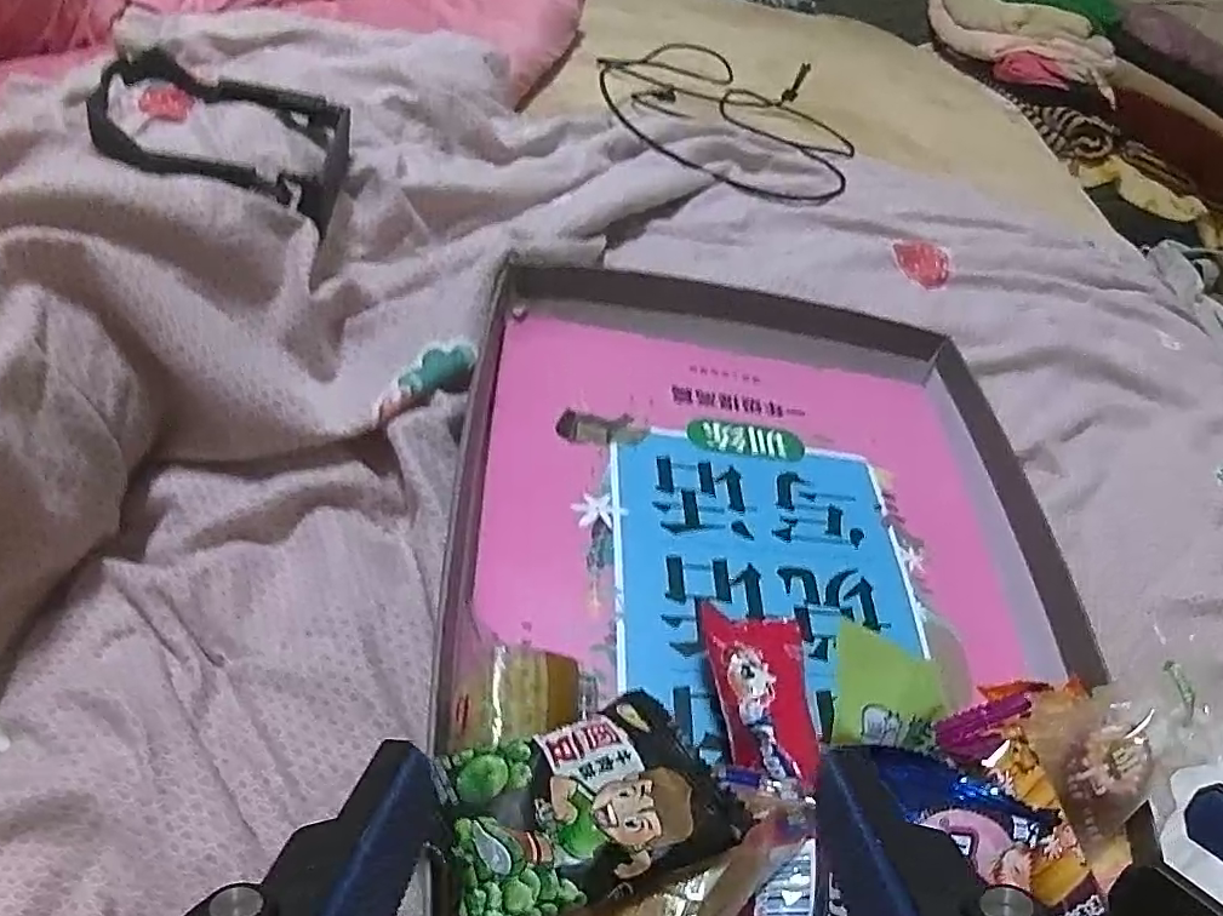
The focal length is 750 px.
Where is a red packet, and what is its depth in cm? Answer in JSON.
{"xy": [756, 660], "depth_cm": 21.6}
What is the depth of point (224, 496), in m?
0.24
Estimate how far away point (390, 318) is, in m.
0.29
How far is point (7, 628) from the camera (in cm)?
19.1
